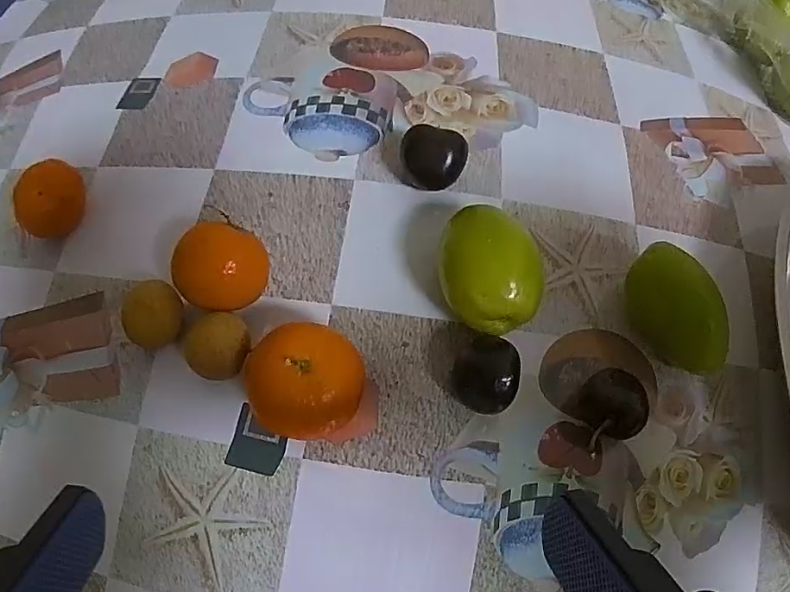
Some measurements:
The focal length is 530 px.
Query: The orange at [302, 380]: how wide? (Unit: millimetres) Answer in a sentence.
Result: From the image, the width of the orange at [302, 380] is estimated at 39mm.
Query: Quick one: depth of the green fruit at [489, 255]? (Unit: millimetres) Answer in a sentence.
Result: In this image, the depth of the green fruit at [489, 255] is roughly 174mm.
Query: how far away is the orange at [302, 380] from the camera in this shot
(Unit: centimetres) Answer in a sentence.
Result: The distance from the camera to the orange at [302, 380] is 16.5cm.
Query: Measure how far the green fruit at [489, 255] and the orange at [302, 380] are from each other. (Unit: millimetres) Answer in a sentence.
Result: The segment joining the green fruit at [489, 255] and the orange at [302, 380] has a length of 76mm.
